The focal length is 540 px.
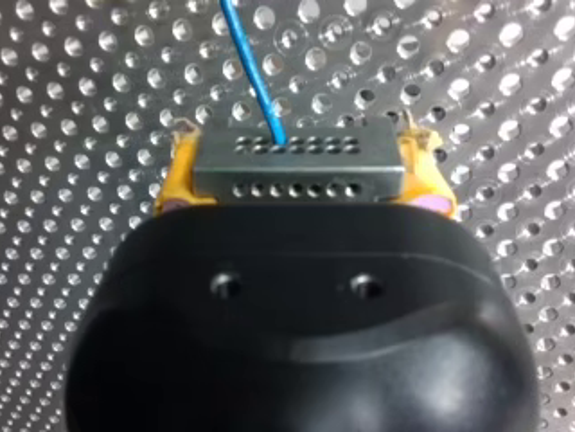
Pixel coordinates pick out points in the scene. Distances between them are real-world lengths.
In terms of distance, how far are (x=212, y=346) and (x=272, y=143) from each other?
0.219 ft

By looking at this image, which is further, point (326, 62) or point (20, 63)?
point (20, 63)

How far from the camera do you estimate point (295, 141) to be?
0.421 ft

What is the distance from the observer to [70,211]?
322 mm

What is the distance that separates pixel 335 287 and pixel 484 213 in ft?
0.66

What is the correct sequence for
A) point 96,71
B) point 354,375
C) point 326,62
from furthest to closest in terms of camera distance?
1. point 96,71
2. point 326,62
3. point 354,375

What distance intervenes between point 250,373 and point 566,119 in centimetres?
21.1

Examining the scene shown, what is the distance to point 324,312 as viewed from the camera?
7.3 cm

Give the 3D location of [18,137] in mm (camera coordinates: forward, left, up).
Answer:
(304, 152, 44)

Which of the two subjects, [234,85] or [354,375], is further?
[234,85]

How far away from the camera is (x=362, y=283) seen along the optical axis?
0.08 meters

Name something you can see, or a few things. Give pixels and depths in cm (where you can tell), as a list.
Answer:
- blue cable (252, 62)
- metal connector (293, 166): 11.8 cm
- perforated table (33, 135): 30.0 cm

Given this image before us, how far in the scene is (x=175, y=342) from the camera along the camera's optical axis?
0.07 meters

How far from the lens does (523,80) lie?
0.740 ft

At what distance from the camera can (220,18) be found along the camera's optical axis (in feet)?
0.80

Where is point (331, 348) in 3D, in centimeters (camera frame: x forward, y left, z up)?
(6.9, -0.6, -1.7)

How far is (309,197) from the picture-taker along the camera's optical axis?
0.12m
